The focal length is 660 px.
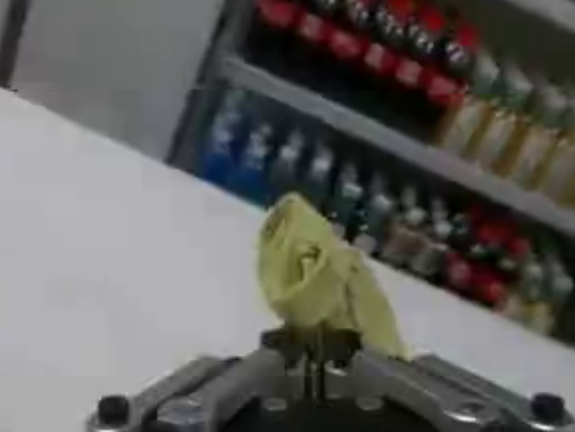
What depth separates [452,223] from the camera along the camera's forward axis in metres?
1.458

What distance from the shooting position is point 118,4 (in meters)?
1.855

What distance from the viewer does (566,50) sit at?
1551 millimetres

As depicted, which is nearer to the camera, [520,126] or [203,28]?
[520,126]

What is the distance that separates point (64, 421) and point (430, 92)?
42.91 inches

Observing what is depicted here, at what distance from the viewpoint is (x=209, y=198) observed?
628 millimetres

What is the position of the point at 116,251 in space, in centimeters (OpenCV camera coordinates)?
(-12.8, 2.6, 49.1)

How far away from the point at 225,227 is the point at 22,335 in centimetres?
23.8

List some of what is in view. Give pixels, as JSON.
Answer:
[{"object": "T-shirt", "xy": [323, 279]}]

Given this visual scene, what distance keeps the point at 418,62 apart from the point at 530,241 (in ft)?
1.650

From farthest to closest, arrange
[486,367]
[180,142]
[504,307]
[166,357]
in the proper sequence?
1. [504,307]
2. [180,142]
3. [486,367]
4. [166,357]

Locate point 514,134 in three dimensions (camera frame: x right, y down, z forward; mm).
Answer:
(458, -166, 1331)

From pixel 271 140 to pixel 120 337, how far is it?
1.051 m

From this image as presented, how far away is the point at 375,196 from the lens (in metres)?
1.423

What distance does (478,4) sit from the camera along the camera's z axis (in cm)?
151.7

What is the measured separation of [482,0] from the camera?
1.511m

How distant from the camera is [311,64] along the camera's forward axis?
4.343 ft

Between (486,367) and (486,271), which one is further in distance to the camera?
(486,271)
